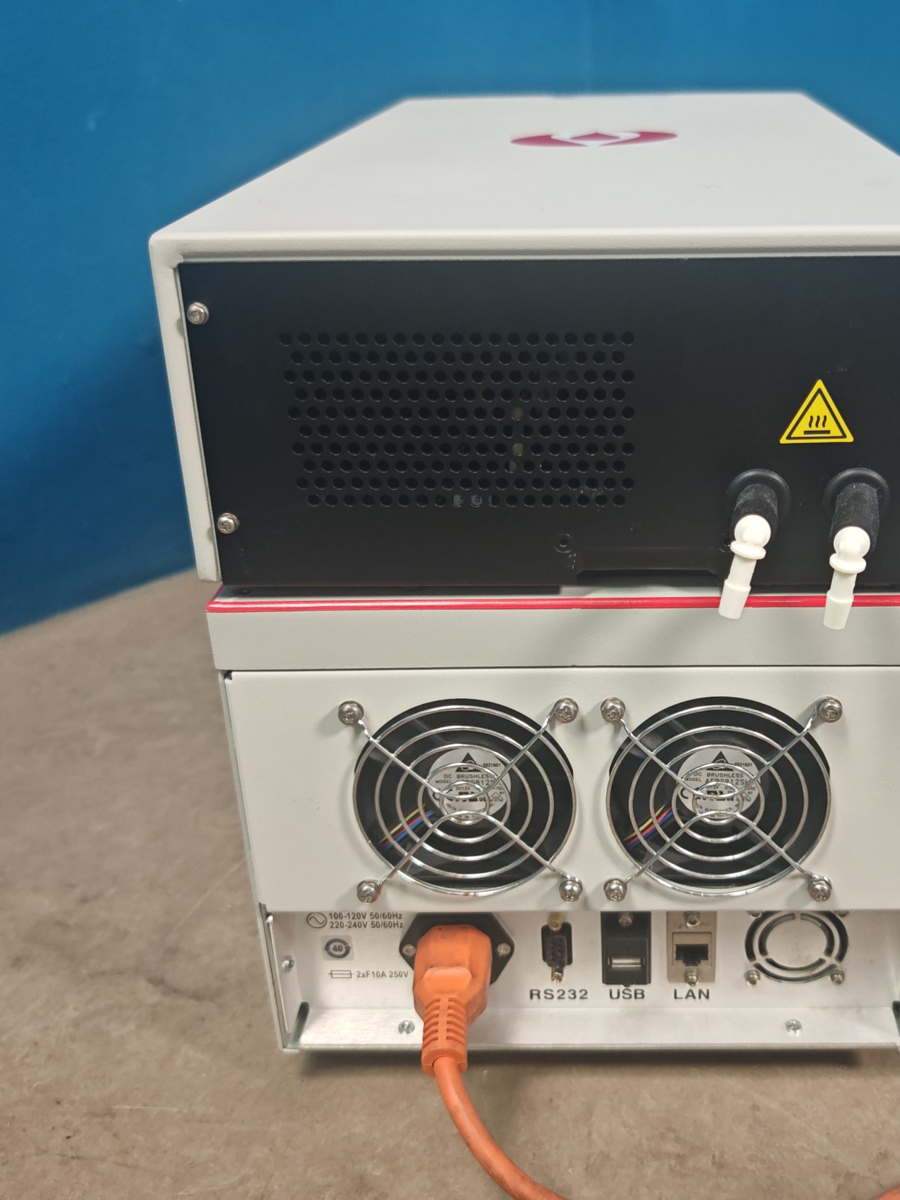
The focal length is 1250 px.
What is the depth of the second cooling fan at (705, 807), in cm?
43.6
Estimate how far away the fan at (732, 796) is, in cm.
43.6
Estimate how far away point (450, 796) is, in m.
0.425
